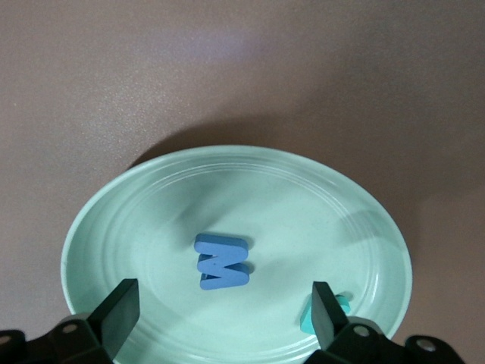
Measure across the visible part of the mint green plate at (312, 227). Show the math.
Real size ≈ 18.0 cm
Opposite edges: (63, 254), (408, 254)
Apparent size = 408 − 63 = 345 px
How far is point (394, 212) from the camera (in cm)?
17.1
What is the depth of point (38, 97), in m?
0.146
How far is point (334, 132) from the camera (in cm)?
15.0
